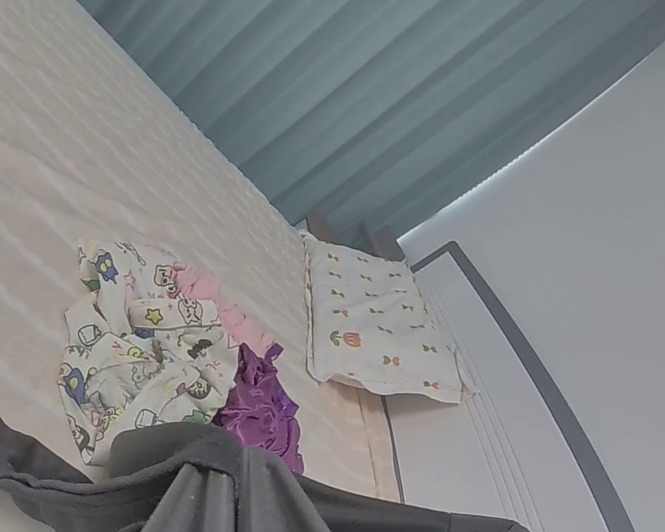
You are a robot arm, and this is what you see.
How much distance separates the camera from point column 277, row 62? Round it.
58 inches.
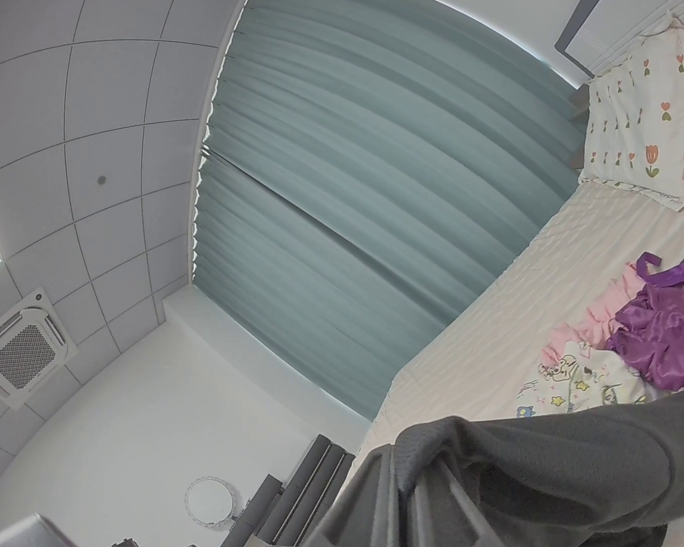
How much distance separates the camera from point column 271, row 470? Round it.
89 inches.
